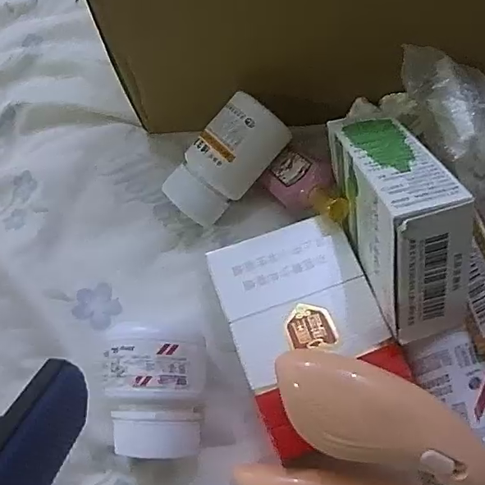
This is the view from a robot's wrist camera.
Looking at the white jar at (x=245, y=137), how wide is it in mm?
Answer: 31 mm
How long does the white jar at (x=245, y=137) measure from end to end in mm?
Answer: 57 mm
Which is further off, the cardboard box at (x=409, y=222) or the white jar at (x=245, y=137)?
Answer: the white jar
